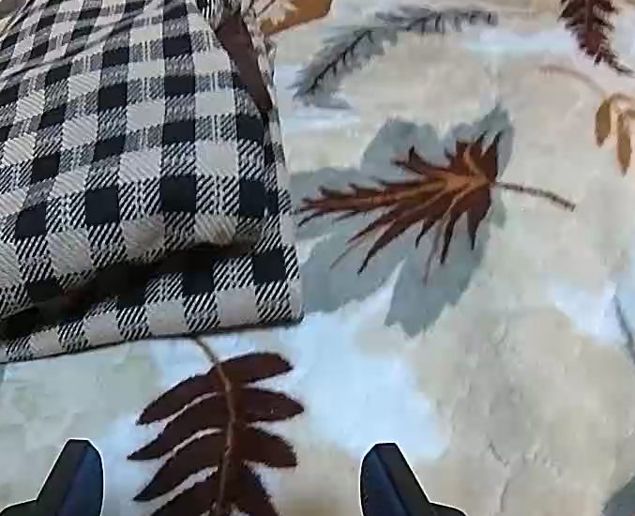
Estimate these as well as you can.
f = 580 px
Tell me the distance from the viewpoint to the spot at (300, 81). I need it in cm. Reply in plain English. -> Measured from the camera, the spot at (300, 81) is 36.8 centimeters away.
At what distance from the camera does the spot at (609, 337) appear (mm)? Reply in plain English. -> The range from the camera to the spot at (609, 337) is 188 millimeters.
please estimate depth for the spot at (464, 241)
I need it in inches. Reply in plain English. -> The z-distance from the camera to the spot at (464, 241) is 9.2 inches.
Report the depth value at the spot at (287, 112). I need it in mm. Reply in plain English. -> Looking through the camera, the spot at (287, 112) is about 335 millimeters away.
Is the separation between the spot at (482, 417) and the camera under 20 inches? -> yes
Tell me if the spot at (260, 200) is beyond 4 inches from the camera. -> yes
